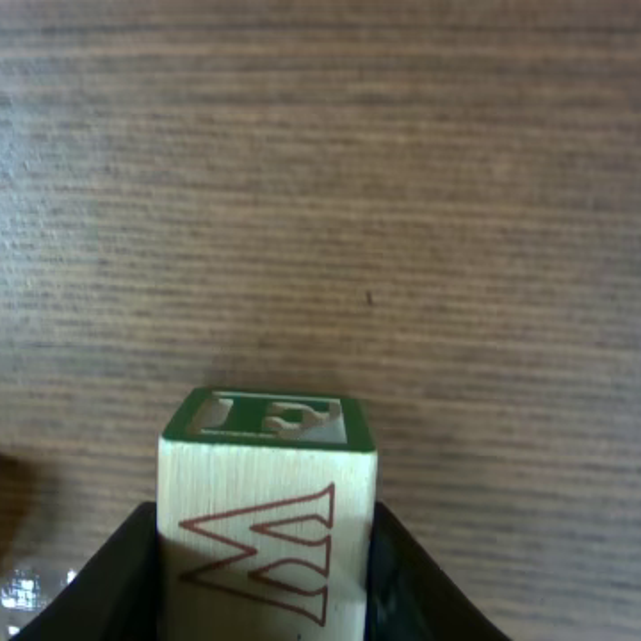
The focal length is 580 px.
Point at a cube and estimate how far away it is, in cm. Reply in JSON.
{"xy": [266, 454], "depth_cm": 7.9}
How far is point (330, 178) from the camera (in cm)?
10.1
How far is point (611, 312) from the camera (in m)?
0.10
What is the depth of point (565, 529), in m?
0.10
